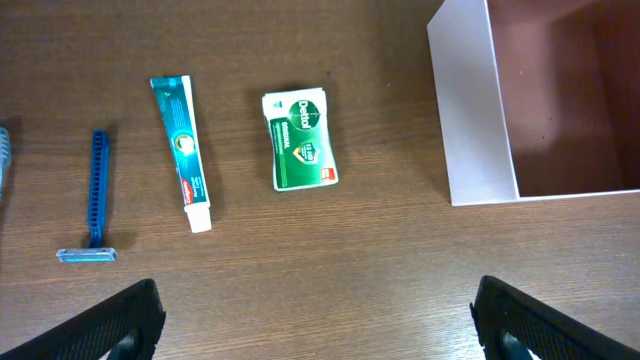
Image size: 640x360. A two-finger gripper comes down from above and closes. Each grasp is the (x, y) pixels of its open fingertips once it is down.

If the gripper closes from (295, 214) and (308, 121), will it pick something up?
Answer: No

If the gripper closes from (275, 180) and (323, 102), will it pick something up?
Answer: No

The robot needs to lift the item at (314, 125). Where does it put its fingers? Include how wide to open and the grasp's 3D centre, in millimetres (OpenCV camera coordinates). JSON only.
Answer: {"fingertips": [[259, 149], [338, 138]], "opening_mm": 74, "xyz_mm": [-20, -34, 301]}

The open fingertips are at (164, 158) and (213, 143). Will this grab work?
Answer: Yes

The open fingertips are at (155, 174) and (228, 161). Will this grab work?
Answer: Yes

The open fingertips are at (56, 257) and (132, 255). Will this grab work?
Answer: Yes

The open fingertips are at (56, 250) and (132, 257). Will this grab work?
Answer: Yes

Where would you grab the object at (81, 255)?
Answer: [[93, 272], [96, 236]]

